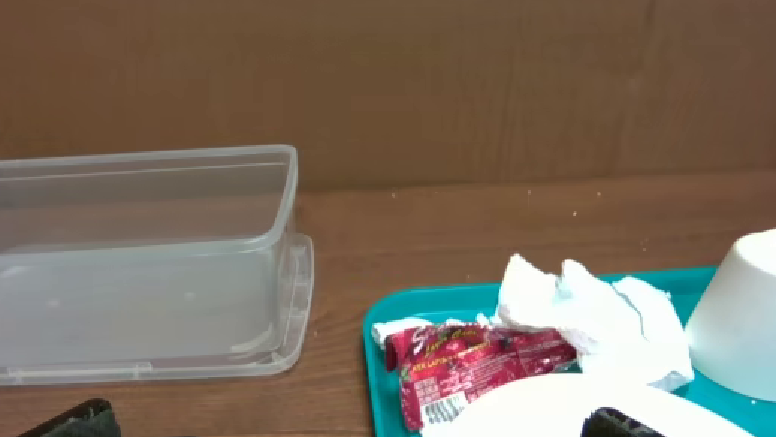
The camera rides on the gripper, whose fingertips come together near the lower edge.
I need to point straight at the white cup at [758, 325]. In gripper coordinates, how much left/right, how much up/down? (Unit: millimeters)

You'd move 237mm right and 89mm down.

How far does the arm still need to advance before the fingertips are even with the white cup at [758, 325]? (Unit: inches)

6.5in.

